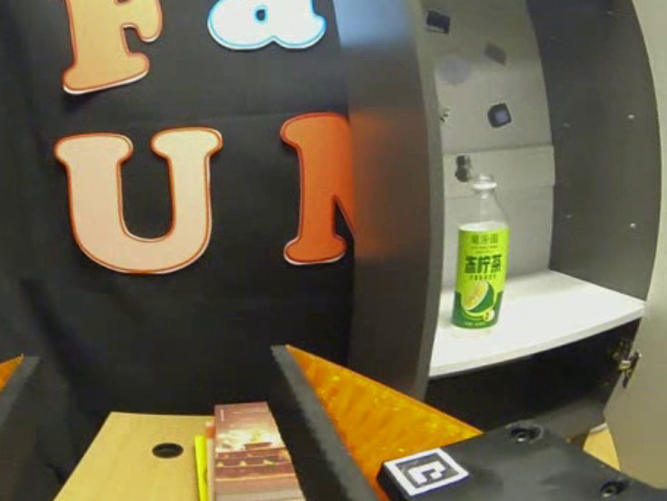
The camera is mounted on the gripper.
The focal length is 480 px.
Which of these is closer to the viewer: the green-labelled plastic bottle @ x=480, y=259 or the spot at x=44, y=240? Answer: The green-labelled plastic bottle @ x=480, y=259, by the look of it.
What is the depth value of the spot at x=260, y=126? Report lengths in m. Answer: That's 0.823 m.
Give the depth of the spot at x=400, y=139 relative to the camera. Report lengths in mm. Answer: Roughly 517 mm.
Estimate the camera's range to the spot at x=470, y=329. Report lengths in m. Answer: Around 0.587 m.
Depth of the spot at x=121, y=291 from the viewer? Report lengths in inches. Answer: 32.8 in from the camera.
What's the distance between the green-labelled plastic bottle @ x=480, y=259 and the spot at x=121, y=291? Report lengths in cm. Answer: roughly 64.9 cm
